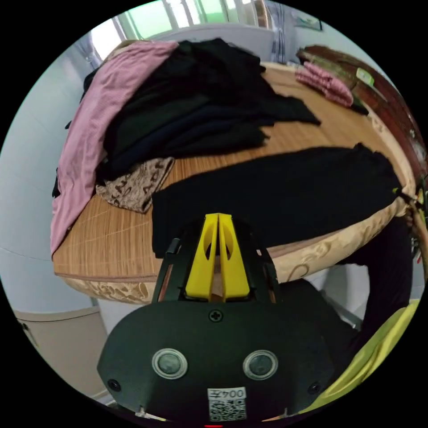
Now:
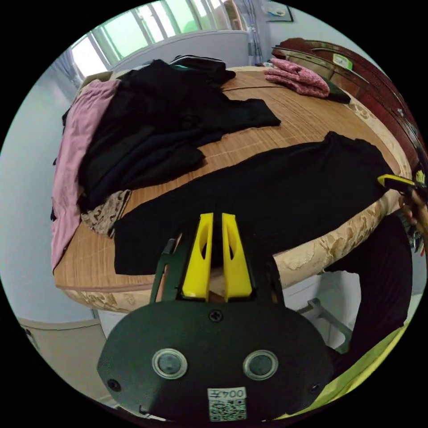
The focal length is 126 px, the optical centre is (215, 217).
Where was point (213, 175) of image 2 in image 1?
[277, 157]
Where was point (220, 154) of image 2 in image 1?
[276, 138]
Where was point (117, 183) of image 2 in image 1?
[159, 148]
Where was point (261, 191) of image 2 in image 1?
[319, 178]
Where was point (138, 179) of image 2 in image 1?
[190, 147]
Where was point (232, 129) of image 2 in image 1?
[282, 119]
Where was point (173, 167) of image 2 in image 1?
[238, 140]
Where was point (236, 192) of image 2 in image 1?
[301, 176]
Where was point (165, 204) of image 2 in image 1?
[228, 176]
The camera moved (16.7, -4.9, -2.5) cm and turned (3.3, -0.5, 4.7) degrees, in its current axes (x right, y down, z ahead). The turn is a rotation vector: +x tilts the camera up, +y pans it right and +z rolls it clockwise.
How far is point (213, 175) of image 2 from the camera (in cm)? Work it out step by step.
Same point in image 1: (277, 157)
Lens distortion: too large to triangulate
Depth by eye: about 33.7 cm
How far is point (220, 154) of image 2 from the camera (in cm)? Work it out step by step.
Same point in image 1: (276, 138)
Lens distortion: too large to triangulate
Depth by eye: about 37.1 cm
